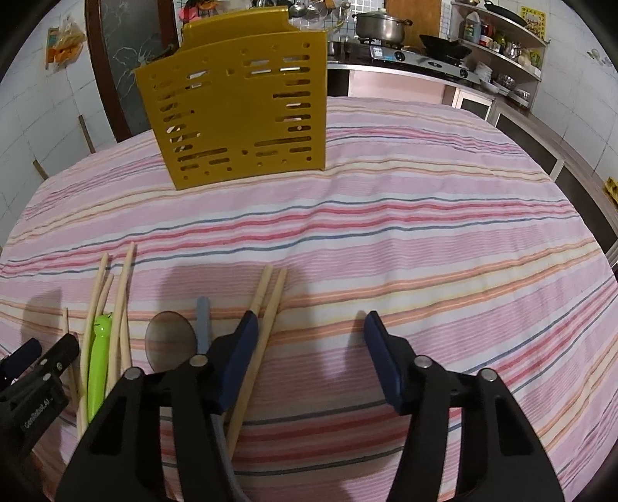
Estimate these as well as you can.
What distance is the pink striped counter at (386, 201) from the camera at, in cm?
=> 18.3
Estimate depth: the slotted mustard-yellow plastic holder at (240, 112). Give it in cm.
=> 16.2
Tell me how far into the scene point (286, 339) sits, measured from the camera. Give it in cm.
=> 12.1
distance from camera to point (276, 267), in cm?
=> 14.7
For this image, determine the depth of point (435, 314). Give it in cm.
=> 12.6
